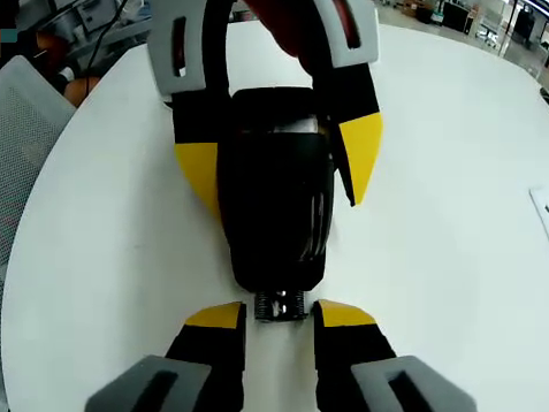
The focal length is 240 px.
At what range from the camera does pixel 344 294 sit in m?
0.13

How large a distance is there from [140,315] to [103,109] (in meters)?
0.27

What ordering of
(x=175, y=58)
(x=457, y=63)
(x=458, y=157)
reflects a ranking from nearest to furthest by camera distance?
(x=175, y=58) → (x=458, y=157) → (x=457, y=63)

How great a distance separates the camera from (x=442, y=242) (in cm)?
14.2

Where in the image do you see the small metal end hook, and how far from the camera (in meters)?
(277, 306), 0.116 meters

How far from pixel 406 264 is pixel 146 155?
0.22 meters

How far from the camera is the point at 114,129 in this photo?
0.22m

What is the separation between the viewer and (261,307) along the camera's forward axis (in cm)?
11.7

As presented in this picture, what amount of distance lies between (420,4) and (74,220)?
16.485 feet

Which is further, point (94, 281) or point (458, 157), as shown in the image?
point (458, 157)

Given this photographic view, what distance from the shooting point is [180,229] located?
0.16 metres

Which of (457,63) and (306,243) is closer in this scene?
(306,243)

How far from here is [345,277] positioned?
137 mm

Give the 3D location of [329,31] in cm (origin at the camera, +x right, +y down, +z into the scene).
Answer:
(2.1, -6.8, 7.6)

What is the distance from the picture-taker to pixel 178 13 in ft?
0.24

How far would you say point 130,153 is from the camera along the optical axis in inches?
7.85

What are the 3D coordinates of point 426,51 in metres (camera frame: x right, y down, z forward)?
(0.279, -0.279, 0.314)

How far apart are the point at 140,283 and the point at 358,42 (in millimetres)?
180
